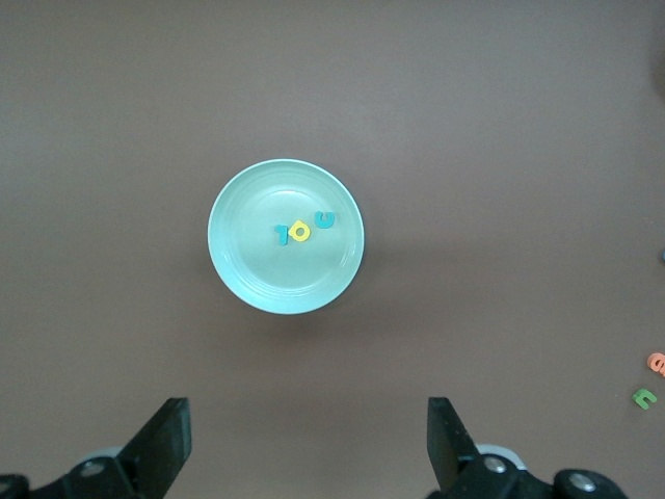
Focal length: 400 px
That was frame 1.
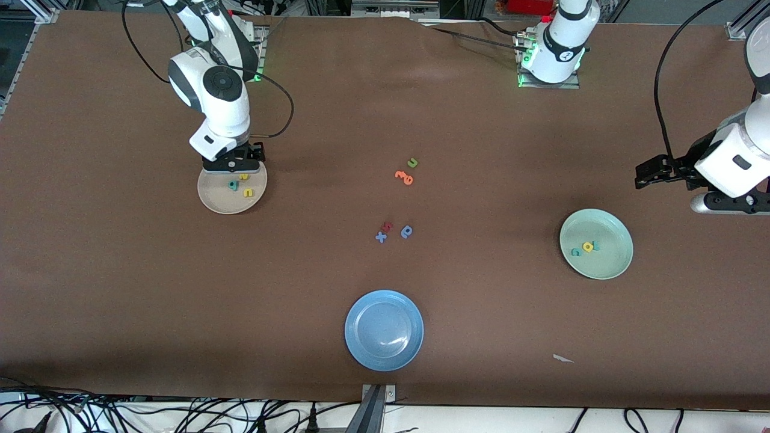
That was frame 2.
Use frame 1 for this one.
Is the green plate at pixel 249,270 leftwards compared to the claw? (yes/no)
Yes.
